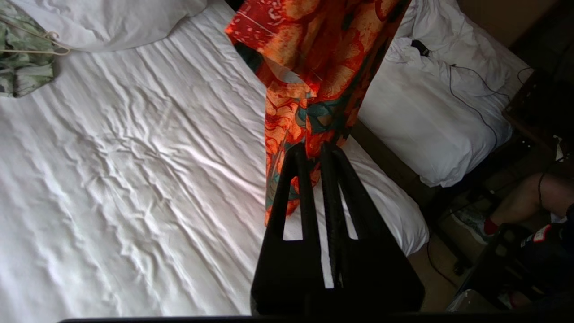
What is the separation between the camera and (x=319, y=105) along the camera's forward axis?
1.213 feet

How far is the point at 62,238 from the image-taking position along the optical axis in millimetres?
590

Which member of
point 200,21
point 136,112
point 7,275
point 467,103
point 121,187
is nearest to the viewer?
point 7,275

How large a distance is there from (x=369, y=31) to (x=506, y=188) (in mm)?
1939

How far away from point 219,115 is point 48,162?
17.15 inches

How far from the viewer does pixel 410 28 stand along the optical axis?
138.9cm

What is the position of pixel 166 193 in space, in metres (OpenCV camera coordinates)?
(-0.296, 0.069, 0.706)

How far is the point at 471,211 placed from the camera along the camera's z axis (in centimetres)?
164.8

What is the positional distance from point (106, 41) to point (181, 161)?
1.482ft

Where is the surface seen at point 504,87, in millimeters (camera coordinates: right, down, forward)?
(1061, -378, 1392)

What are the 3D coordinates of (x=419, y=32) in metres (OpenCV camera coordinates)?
(0.651, -0.647, 1.405)

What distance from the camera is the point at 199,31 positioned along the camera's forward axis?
1.064 m

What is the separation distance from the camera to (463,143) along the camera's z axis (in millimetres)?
1198

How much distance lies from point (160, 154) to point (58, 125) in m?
0.258

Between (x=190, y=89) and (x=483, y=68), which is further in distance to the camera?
(x=483, y=68)

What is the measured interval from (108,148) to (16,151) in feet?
0.605

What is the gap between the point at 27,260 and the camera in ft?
1.812

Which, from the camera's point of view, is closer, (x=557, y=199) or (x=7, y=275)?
(x=7, y=275)

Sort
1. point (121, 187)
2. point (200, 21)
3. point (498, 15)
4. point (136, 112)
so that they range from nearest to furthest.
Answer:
1. point (121, 187)
2. point (136, 112)
3. point (200, 21)
4. point (498, 15)

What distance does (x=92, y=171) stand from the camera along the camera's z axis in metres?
0.685

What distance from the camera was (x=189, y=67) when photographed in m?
0.956

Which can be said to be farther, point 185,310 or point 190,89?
point 190,89

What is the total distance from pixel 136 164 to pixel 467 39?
1568 millimetres
